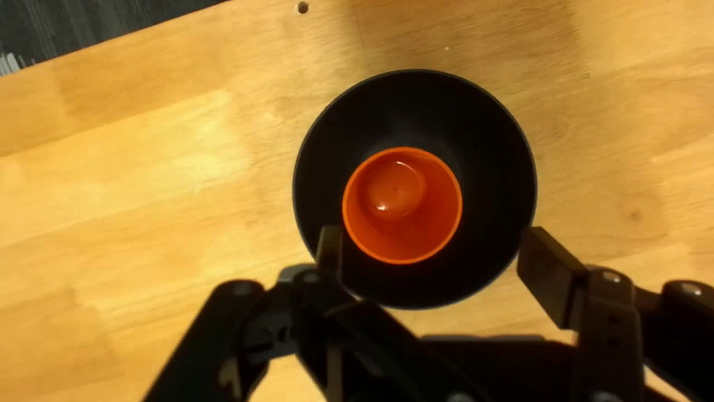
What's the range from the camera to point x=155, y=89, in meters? Estimated at 0.359 meters.
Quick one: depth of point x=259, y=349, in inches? About 4.4 inches from the camera.
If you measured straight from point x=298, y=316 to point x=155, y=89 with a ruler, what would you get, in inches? About 12.6 inches.
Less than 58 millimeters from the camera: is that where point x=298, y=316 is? No
